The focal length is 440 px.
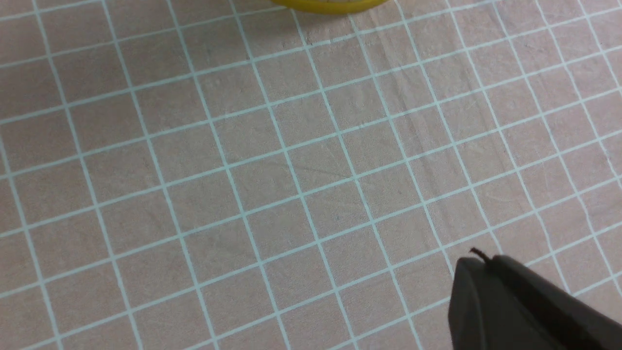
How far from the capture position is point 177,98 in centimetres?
34.5

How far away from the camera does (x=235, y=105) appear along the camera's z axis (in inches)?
13.96

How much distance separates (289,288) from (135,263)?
0.114 metres

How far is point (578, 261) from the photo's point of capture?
1.334 feet

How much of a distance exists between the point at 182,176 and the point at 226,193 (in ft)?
0.116

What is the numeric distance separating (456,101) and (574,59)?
15.5 cm

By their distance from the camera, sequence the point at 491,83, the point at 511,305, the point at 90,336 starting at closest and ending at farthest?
the point at 511,305
the point at 90,336
the point at 491,83

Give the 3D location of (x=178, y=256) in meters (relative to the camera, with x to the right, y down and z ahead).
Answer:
(-0.100, 0.056, 0.323)

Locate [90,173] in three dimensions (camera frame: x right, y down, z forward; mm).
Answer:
(-163, -5, 321)

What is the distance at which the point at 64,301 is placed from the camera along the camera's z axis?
0.991 feet

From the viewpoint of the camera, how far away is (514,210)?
0.405 metres

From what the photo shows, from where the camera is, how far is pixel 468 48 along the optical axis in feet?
1.433

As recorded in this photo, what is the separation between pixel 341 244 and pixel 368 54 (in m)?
0.175

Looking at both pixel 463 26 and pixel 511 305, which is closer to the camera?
pixel 511 305

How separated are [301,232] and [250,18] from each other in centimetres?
18.5

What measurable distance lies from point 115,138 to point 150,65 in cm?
6.4

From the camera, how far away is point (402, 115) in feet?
1.316

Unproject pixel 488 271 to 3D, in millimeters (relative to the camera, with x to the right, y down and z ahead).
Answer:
(41, 22, 105)

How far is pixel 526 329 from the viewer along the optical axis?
3.41 inches

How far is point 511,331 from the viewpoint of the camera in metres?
0.086

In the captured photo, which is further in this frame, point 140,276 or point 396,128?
point 396,128

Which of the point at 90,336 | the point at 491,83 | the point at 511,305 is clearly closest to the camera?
the point at 511,305

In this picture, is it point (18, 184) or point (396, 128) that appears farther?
point (396, 128)
